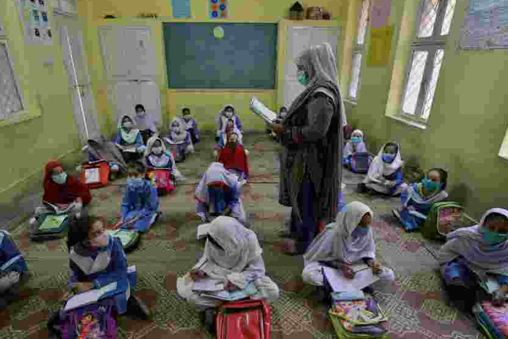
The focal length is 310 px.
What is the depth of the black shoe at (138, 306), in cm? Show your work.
Edge pixels: (127, 302), (150, 318)
Actual size across the line of sight: about 22.4 cm
Size in pixels = sqrt((150 - 127)^2 + (318 - 302)^2) = 28 px
Distance = focal length * actual size / size in pixels = 310 * 22.4 / 28 = 248.0 cm
